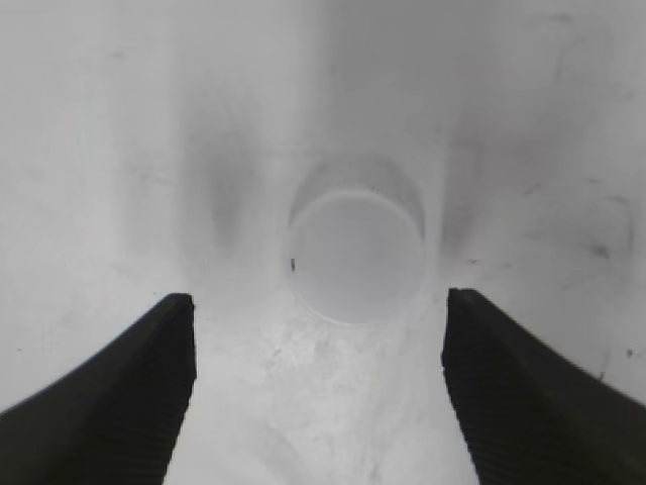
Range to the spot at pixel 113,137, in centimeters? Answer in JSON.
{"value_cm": 14.1}
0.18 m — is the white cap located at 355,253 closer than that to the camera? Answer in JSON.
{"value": true}
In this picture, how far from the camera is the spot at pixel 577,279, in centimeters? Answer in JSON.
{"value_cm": 14.0}
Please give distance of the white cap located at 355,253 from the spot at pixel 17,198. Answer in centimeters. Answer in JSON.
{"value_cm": 10.1}
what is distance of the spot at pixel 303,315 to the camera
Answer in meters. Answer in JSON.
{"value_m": 0.150}
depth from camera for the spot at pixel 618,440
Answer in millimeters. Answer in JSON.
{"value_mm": 63}
